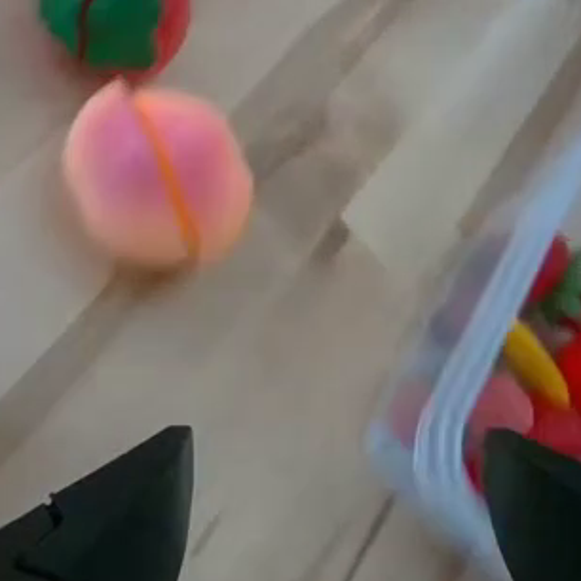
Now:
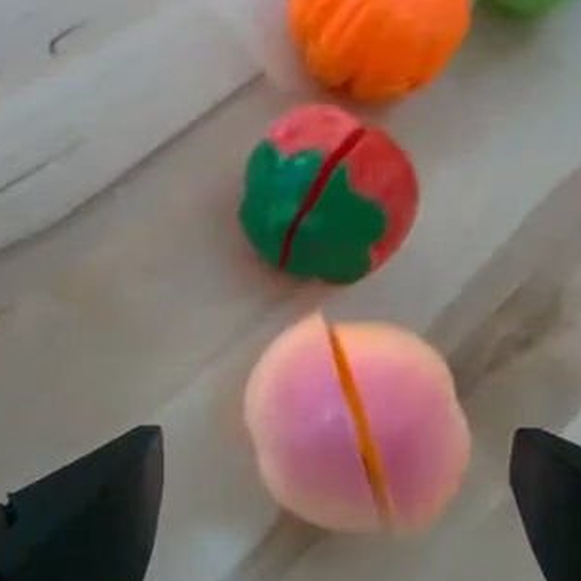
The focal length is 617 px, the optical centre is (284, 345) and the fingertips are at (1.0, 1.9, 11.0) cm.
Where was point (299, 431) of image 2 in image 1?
[111, 161]
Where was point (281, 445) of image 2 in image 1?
[98, 178]
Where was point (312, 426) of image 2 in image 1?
[121, 152]
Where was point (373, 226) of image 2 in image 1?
[152, 6]
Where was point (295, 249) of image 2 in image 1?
[90, 35]
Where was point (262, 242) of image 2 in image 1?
[60, 28]
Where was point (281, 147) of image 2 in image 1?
out of view
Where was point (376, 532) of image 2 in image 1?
[185, 254]
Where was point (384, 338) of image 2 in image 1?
[176, 100]
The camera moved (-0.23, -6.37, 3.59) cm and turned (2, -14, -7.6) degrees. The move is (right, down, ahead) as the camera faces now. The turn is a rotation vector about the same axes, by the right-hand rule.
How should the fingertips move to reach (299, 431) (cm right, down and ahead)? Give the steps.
In image 1: (111, 161)
Lens distortion: small
Without the rotation = (111, 161) rotated by (-2, 14, 7.6) degrees = (290, 179)
Shift in y = 179 - 431 = -252 px
Pixels from centre = 179 - 345 = -166 px
Depth = (focal length · move down - pixels from centre · move ahead) / shift = (617 · (-6.37) - (-166) · 3.59) / (-252) = (-3930.29 - (-595.94)) / (-252) = -3334.35 / (-252) = 13.2 cm
Right of the camera = (x - centre x) · depth / focal length = (299 - 284) · 13.2 / 617 = 0.3 cm
Down from the camera = (y - centre y) · depth / focal length = (431 - 345) · 13.2 / 617 = 1.8 cm
From the fingertips = (right, down, depth) - fingertips = (0.3, 1.8, 13.2) - (1.0, 1.9, 11.0) = (-0.7, -0.1, 2.2) cm
Would closing now pinch that exact spot? no
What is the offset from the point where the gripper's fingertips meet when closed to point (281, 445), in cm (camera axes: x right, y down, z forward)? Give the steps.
In image 1: (98, 178)
Lens distortion: small
Without the rotation = (98, 178) rotated by (-2, 14, 7.6) degrees = (275, 194)
Shift in y = 194 - 445 = -251 px
Pixels from centre = 194 - 345 = -151 px
Depth = (focal length · move down - pixels from centre · move ahead) / shift = (617 · (-6.37) - (-151) · 3.59) / (-251) = (-3930.29 - (-542.09)) / (-251) = -3388.2 / (-251) = 13.5 cm
Right of the camera = (x - centre x) · depth / focal length = (281 - 284) · 13.5 / 617 = -0.1 cm
Down from the camera = (y - centre y) · depth / focal length = (445 - 345) · 13.5 / 617 = 2.2 cm
From the fingertips = (right, down, depth) - fingertips = (-0.1, 2.2, 13.5) - (1.0, 1.9, 11.0) = (-1.1, 0.3, 2.5) cm
Would closing now pinch that exact spot? no
